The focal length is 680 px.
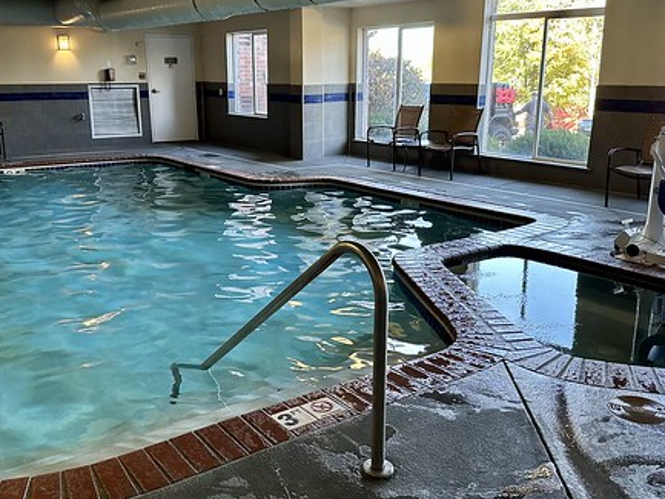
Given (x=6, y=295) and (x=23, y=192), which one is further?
(x=23, y=192)

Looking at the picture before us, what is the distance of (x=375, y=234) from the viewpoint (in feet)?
19.7

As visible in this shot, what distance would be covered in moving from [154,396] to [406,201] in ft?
14.5

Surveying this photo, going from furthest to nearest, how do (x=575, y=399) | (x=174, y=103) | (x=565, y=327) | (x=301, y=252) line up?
(x=174, y=103), (x=301, y=252), (x=565, y=327), (x=575, y=399)

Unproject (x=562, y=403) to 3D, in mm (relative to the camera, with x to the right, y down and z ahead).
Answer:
(861, 575, 2568)

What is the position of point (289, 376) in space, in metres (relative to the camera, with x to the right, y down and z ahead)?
(-0.22, 0.65, 3.46)

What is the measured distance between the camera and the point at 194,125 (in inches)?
494

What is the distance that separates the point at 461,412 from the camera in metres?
2.48

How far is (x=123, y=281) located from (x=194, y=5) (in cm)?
387

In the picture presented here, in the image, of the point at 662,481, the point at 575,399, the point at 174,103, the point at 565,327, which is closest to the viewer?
the point at 662,481

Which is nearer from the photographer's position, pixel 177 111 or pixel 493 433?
pixel 493 433

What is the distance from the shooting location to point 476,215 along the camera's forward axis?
252 inches

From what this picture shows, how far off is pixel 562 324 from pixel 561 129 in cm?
464

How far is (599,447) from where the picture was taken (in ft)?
7.42

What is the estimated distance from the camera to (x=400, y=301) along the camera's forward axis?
4280 mm

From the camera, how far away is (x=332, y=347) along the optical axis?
149 inches

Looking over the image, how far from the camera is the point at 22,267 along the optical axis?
514 centimetres

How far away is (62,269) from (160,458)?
3.37m

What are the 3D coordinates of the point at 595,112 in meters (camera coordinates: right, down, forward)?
(2.82, -1.47, 7.40)

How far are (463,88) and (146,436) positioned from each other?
22.8 feet

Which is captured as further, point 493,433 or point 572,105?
point 572,105

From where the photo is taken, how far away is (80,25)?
32.7 ft

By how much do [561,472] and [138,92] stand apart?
36.0ft
